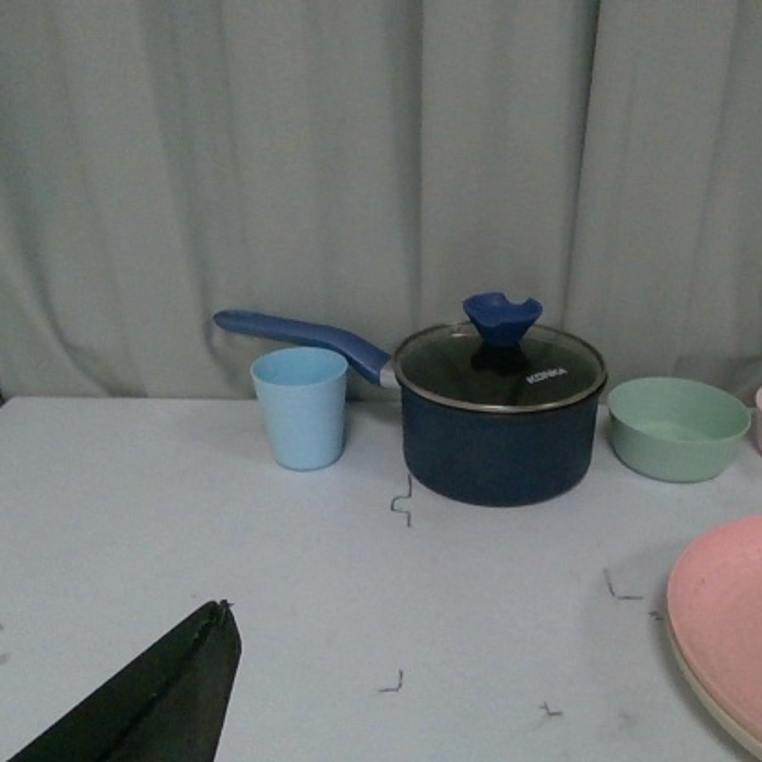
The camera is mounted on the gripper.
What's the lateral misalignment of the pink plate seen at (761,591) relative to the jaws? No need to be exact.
Right: 19 centimetres
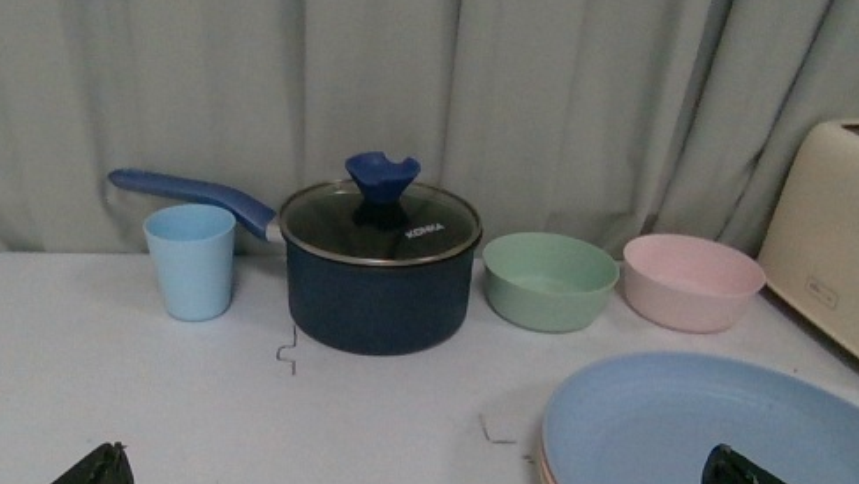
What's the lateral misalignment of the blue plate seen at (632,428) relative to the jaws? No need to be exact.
Right: 20 centimetres
